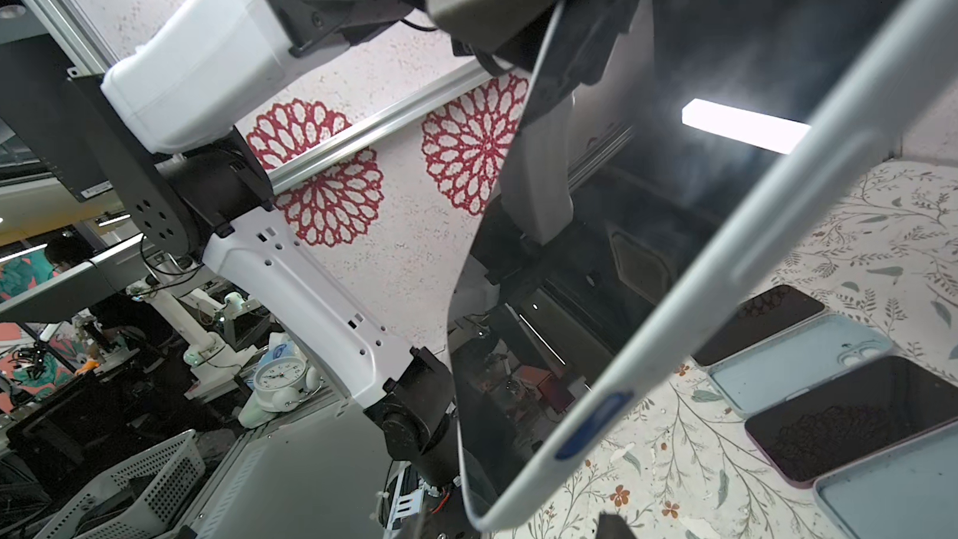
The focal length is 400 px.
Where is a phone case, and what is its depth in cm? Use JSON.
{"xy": [820, 348], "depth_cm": 40.2}
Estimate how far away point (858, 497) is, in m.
0.289
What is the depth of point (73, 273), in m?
0.674
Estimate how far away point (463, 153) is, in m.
0.628
